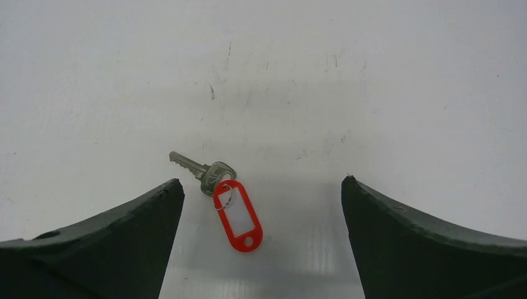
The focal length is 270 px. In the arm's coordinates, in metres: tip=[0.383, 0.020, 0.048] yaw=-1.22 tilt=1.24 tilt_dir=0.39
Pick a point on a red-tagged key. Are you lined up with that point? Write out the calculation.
Red-tagged key: at (240, 222)
Where the gripper would land, going straight down: (266, 194)
Error right in the image ≈ -0.016 m
Error up in the image ≈ -0.018 m
Image right, in the arm's axes = (cos(yaw), sin(yaw)) = (cos(-1.22), sin(-1.22)) = (0.344, -0.939)
Image up, in the arm's axes = (-sin(yaw), cos(yaw)) = (0.939, 0.344)
Move = error right × image right + error up × image up = -0.016 × (0.344, -0.939) + (-0.018) × (0.939, 0.344) = (-0.022, 0.009) m
Target = tip + move = (0.383, 0.020) + (-0.022, 0.009) = (0.361, 0.029) m
Distance to move = √((-0.022)² + 0.009²) = 0.024 m
Lined up (within 0.02 m)? 0.024 ≥ 0.02, so no
